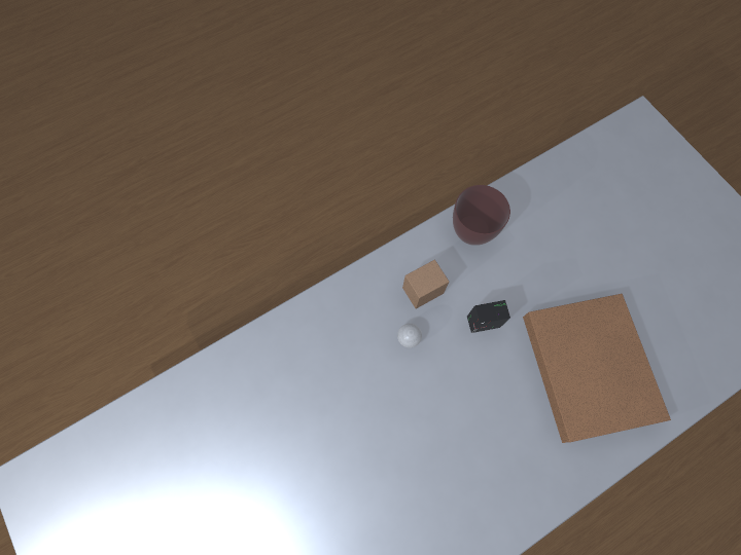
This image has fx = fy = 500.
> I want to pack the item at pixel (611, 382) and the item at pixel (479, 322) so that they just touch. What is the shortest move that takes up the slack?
46 millimetres.
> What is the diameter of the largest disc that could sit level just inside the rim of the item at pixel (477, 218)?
93 millimetres.
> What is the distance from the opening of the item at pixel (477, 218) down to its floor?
86 millimetres.
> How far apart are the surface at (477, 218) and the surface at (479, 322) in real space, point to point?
234 millimetres.
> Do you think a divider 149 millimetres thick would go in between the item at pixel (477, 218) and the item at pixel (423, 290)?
No.
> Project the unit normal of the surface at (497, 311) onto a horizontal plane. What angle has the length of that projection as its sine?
0°.
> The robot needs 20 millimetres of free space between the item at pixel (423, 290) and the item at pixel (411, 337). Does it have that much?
Yes.
